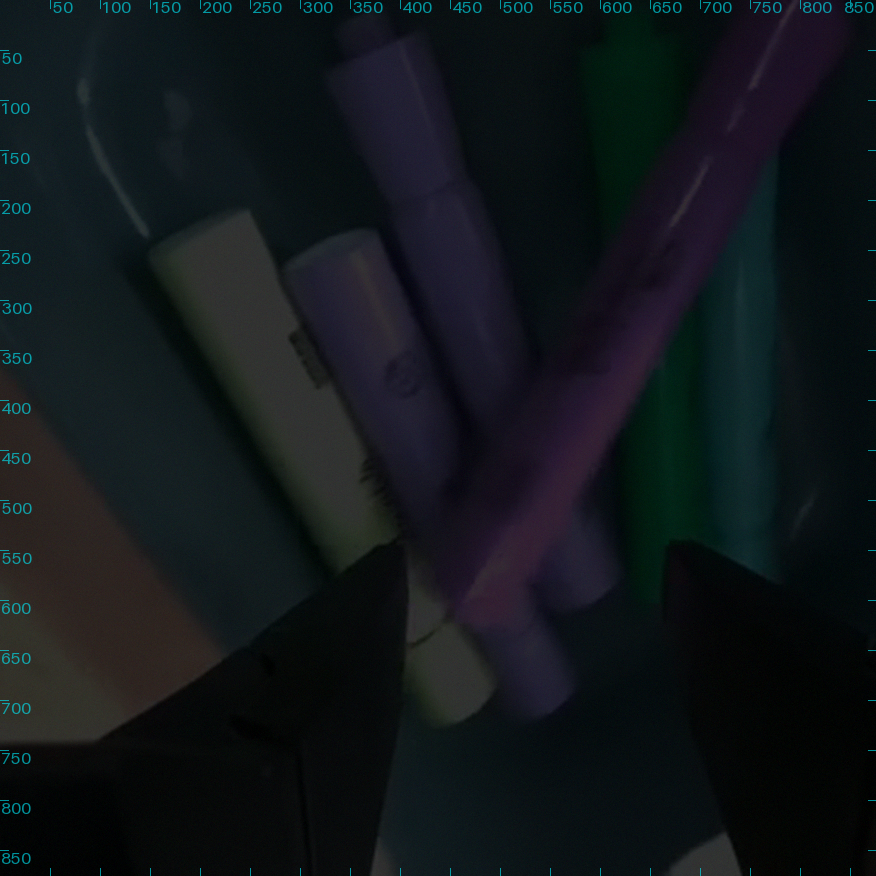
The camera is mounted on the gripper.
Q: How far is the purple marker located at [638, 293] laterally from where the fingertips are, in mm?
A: 19 millimetres to the right.
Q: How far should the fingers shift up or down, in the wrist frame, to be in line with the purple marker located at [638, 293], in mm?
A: Roughly 31 millimetres up.
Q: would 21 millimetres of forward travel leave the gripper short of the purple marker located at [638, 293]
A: Yes.
